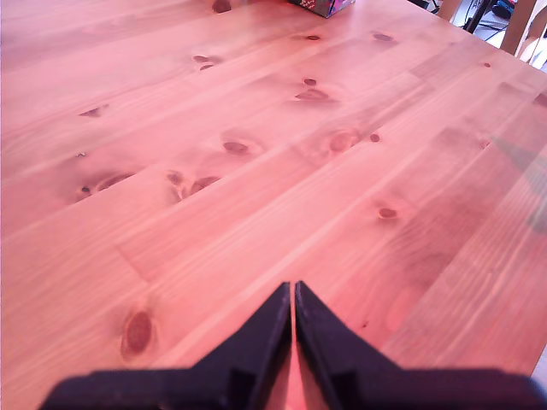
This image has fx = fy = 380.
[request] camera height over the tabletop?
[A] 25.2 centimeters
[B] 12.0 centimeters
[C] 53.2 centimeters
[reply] [A]
